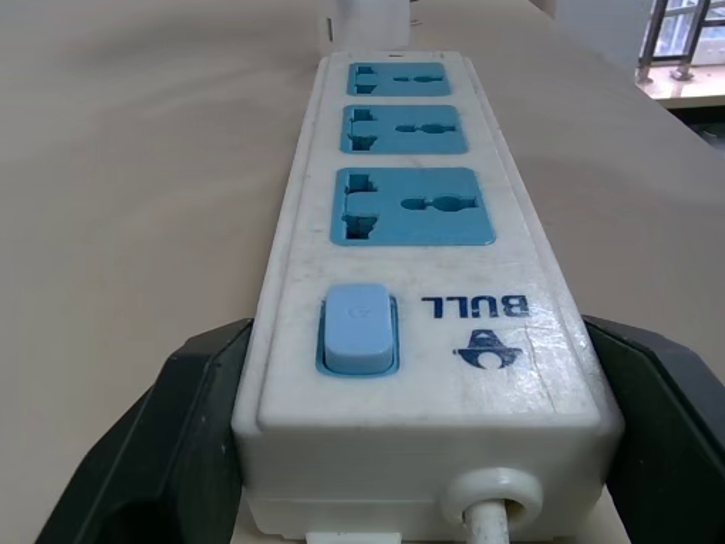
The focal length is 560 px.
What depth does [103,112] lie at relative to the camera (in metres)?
0.247

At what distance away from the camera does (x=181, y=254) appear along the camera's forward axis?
0.517ft

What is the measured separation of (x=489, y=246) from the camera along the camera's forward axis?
111 mm

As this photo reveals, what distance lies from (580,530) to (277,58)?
0.267 metres

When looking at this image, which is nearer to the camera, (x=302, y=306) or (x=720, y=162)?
(x=302, y=306)

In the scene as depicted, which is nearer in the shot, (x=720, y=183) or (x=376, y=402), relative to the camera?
(x=376, y=402)

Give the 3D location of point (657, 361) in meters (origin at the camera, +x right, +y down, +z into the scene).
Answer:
(0.039, 0.012, 0.074)

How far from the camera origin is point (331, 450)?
8.0 cm

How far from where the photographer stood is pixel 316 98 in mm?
180

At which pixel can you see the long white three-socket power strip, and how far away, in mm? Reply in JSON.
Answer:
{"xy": [404, 240], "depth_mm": 112}

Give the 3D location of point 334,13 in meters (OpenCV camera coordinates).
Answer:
(-0.014, -0.127, 0.279)

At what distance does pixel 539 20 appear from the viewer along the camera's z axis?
0.346 meters

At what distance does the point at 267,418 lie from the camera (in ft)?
0.251

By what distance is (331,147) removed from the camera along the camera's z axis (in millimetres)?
149

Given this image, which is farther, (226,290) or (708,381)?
(226,290)

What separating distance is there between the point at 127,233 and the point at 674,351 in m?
0.148

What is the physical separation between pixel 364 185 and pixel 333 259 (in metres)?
0.035

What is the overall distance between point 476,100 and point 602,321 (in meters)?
0.104
